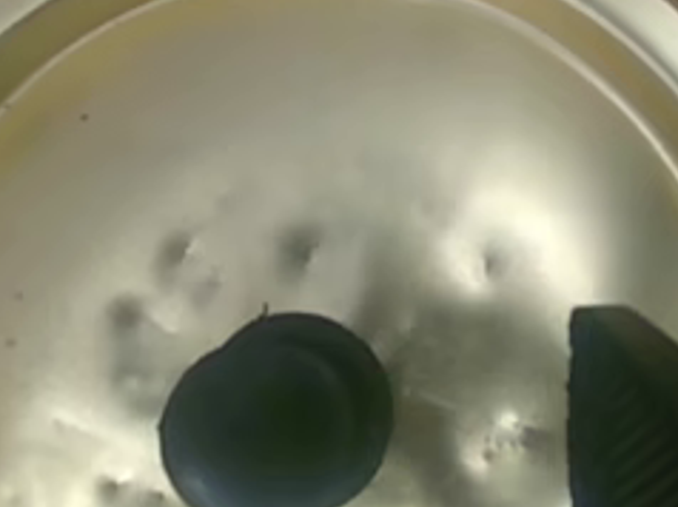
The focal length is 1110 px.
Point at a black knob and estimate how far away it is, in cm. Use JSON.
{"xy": [277, 420], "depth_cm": 13.5}
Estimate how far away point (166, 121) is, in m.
0.173
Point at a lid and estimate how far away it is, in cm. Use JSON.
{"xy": [397, 158], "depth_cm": 16.7}
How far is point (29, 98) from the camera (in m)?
0.177
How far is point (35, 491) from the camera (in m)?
0.164
